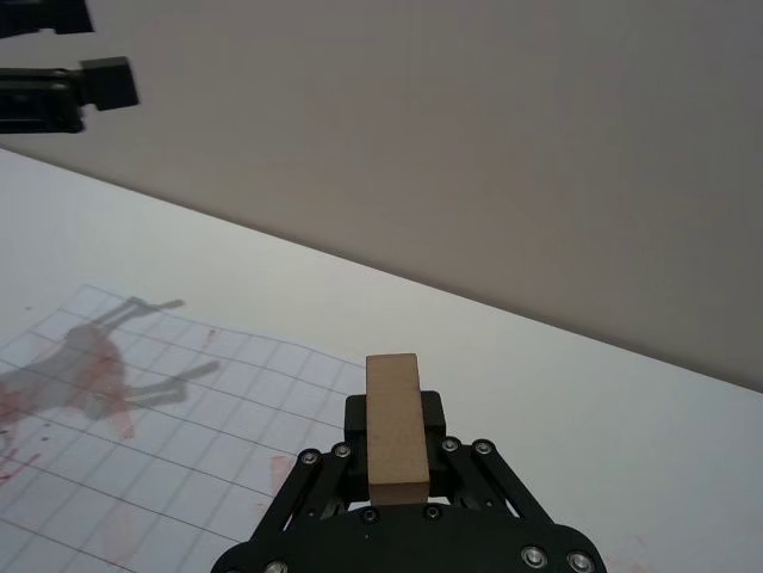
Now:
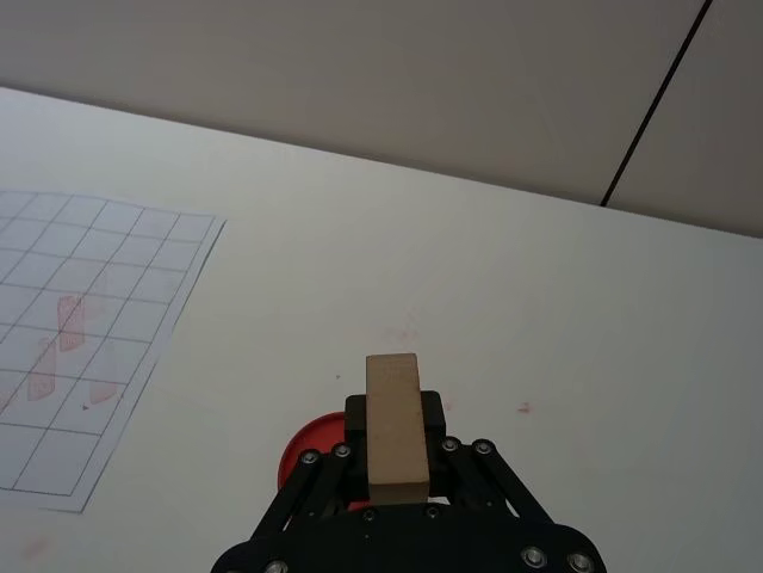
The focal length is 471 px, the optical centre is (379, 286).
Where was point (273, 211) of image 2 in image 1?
[466, 378]
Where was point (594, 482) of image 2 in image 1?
out of view
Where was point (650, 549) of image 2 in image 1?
out of view
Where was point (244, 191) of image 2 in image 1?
[436, 351]
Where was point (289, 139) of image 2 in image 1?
[475, 296]
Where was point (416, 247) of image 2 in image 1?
[624, 444]
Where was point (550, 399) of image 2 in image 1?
out of view
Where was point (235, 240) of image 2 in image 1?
hidden
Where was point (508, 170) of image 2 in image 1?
[721, 361]
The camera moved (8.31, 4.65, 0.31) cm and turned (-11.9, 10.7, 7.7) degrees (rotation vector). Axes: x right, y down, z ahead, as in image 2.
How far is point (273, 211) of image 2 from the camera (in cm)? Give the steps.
In image 1: (466, 378)
Lens distortion: small
With the camera's turn undone = (466, 378) rotated by (11.9, -10.7, -7.7) degrees = (381, 272)
Parallax in x = 381 - 273 = 108 px
Pixels from centre = 381 - 379 = 2 px
Depth = (focal length × move right - pixels from centre × move ahead) / parallax = (471 × 8.31 - 2 × 0.31) / 108 = (3914.01 - 0.62) / 108 = 3913.39 / 108 = 36.2 cm
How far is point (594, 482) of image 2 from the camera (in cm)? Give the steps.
In image 1: out of view, so can't triangulate
Depth by eye ≈ 23.6 cm
